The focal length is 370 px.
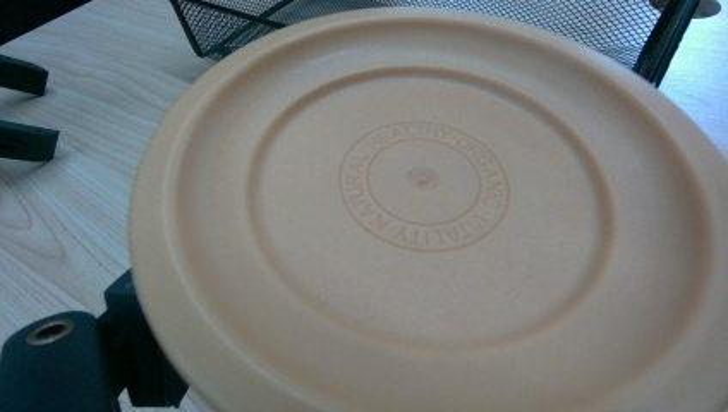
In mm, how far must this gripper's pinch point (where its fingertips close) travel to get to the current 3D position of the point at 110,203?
202

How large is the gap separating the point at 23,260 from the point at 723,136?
40.8 centimetres

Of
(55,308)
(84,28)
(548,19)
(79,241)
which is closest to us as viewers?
(55,308)

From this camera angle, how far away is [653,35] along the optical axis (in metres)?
0.240

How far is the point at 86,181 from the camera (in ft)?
0.799

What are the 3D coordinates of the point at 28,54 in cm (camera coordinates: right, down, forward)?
(-32.7, -14.8, 36.3)

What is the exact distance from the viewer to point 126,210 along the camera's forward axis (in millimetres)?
225

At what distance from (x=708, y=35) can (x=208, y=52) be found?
379mm

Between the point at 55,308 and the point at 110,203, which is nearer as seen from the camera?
the point at 55,308

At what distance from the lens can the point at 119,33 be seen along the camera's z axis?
1.219 ft

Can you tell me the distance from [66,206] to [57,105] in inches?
5.03

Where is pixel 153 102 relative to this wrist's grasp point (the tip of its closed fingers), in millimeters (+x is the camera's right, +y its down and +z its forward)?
(-174, -88, 179)

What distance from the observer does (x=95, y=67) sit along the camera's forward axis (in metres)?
0.335

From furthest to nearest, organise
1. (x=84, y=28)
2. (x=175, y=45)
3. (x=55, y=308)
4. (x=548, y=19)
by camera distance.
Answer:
1. (x=84, y=28)
2. (x=175, y=45)
3. (x=548, y=19)
4. (x=55, y=308)

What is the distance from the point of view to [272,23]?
0.218m

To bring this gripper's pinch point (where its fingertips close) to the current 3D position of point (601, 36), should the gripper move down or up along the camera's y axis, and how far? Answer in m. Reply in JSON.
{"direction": "up", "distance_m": 0.134}

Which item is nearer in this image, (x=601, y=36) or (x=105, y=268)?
(x=105, y=268)

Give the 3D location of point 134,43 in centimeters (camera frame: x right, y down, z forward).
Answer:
(-21.9, -15.5, 35.5)

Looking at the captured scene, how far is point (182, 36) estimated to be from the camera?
0.355 meters

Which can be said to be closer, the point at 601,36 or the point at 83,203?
the point at 83,203

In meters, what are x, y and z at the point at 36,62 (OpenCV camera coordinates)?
(-0.309, -0.135, 0.351)

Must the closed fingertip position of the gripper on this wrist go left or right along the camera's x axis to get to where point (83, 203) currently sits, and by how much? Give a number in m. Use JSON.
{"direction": "left", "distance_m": 0.184}

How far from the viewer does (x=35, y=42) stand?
0.378 meters

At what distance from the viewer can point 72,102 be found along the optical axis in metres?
0.303

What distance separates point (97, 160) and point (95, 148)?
0.015 metres

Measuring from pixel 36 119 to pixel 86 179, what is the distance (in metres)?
0.103

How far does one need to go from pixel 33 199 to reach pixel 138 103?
0.100m
